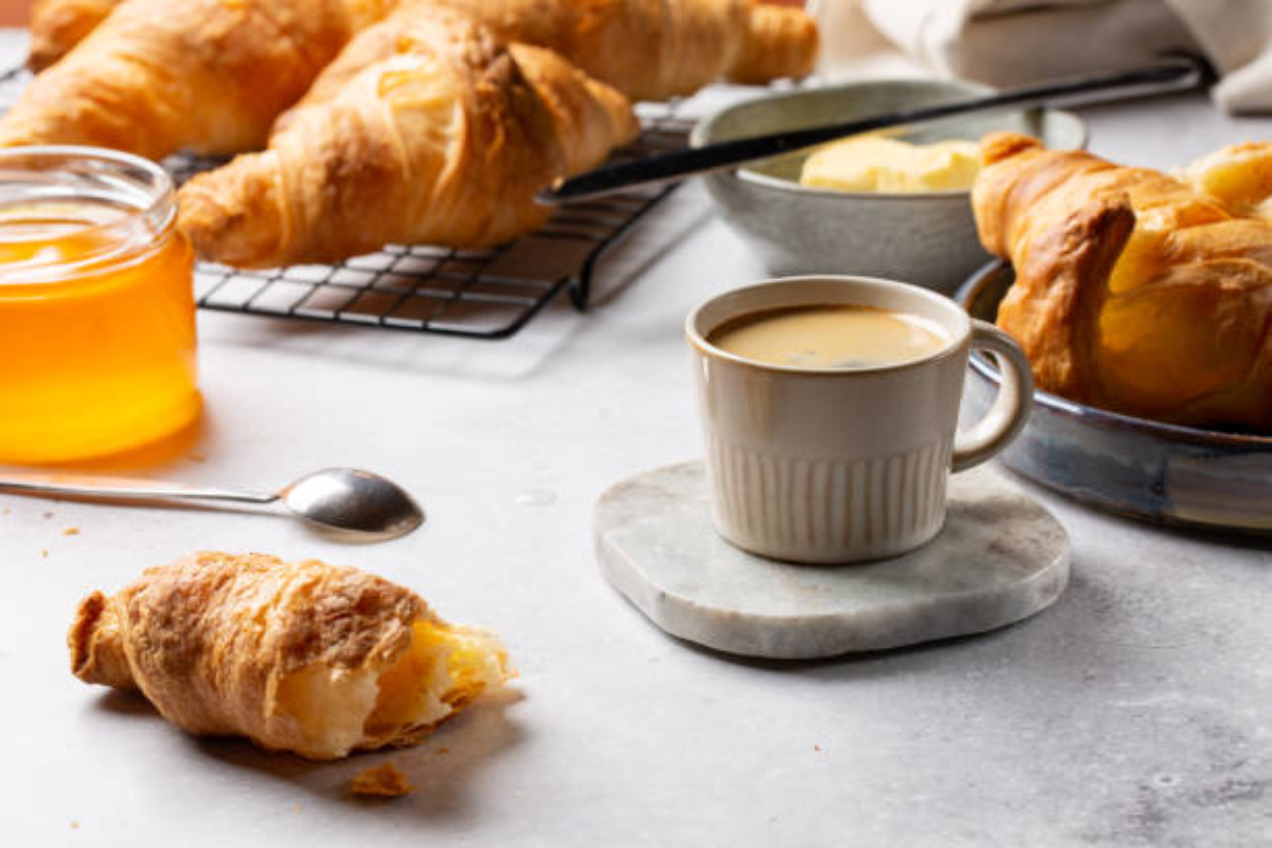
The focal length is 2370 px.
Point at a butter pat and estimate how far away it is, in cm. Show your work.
Location: (892, 165)
Opposite edges: (805, 167), (979, 165)
Apparent size = √((979 - 805)² + (167 - 165)²) = 174 px
Physical size ≈ 5.7 cm
Distance from the camera = focal length × physical size / apparent size = 2370 × 5.7 / 174 = 77.6 cm
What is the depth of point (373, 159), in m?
0.760
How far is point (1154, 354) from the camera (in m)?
0.623
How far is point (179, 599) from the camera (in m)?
0.544
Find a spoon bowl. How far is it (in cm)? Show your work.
Location: (354, 504)
Opposite edges: (281, 491), (422, 516)
Apparent size = √((422 - 281)² + (516 - 491)²) = 143 px
Physical size ≈ 3.9 cm
Distance from the camera = focal length × physical size / apparent size = 2370 × 3.9 / 143 = 64.6 cm
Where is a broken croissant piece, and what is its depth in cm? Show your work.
Location: (283, 653)
Opposite edges: (71, 628), (508, 678)
Apparent size = √((508 - 71)² + (678 - 628)²) = 440 px
Physical size ≈ 10.0 cm
Distance from the camera = focal length × physical size / apparent size = 2370 × 10.0 / 440 = 53.9 cm
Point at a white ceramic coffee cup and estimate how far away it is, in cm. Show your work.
Location: (844, 427)
Opposite edges: (707, 456), (1031, 389)
Apparent size = √((1031 - 707)² + (456 - 389)²) = 331 px
Physical size ≈ 8.2 cm
Distance from the camera = focal length × physical size / apparent size = 2370 × 8.2 / 331 = 58.7 cm
